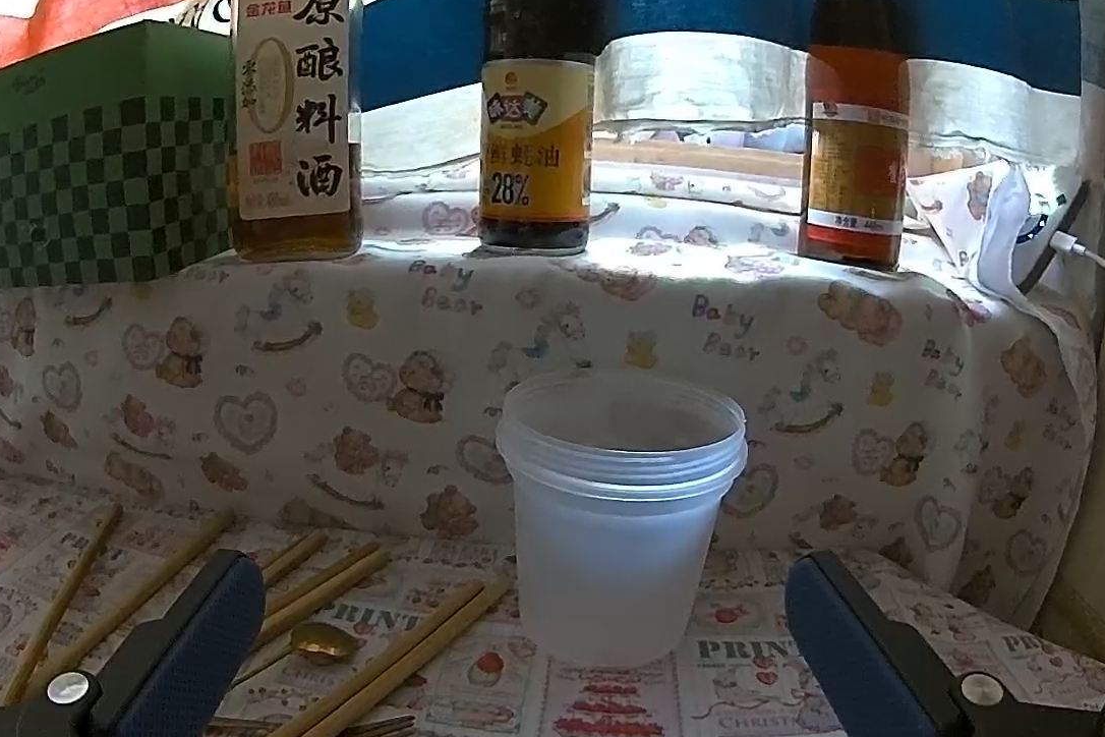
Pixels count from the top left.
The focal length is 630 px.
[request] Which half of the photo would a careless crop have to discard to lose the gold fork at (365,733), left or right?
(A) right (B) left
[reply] B
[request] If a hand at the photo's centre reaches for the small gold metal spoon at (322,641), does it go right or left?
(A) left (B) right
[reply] A
